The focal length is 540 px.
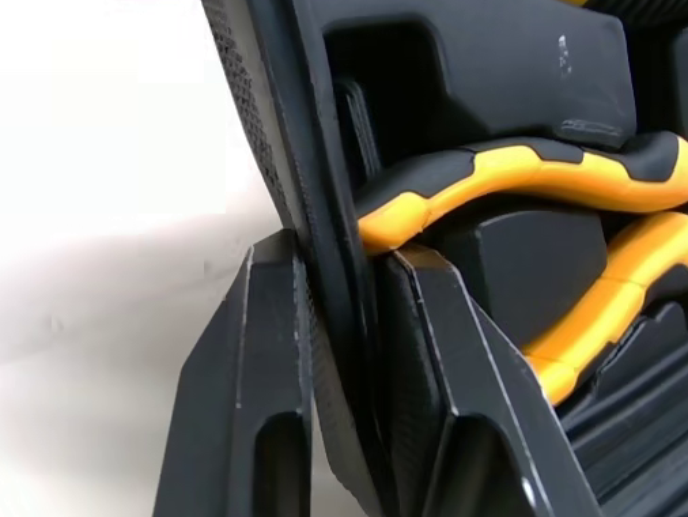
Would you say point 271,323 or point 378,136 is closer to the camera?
point 271,323

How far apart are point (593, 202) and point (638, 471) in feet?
0.190

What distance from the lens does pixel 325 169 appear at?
0.072 meters

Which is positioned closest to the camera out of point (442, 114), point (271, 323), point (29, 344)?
point (271, 323)

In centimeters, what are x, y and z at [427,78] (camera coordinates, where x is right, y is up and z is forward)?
(1.3, 2.8, 8.6)

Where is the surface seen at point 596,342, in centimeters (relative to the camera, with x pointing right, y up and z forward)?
(4.8, -1.6, 10.3)

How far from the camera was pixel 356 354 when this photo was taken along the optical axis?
0.255 feet

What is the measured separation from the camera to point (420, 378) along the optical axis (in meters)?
0.063

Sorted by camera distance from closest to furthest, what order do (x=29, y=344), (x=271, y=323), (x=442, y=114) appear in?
1. (x=271, y=323)
2. (x=442, y=114)
3. (x=29, y=344)

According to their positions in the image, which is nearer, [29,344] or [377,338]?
[377,338]

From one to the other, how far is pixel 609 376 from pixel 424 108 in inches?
2.68

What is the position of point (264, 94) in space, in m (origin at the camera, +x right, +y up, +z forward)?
(-0.011, 0.022, 0.073)

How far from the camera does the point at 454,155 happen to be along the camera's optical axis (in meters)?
0.087

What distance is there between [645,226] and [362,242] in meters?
0.071

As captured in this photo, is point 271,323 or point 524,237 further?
point 524,237

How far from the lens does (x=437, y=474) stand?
62 millimetres

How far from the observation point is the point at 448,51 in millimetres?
84

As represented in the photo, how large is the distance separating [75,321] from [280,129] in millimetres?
115

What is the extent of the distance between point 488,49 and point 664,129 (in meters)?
0.060

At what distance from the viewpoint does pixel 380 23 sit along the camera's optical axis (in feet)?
0.261

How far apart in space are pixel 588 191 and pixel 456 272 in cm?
4.1

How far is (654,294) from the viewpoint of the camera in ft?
0.368

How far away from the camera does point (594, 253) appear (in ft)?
0.358
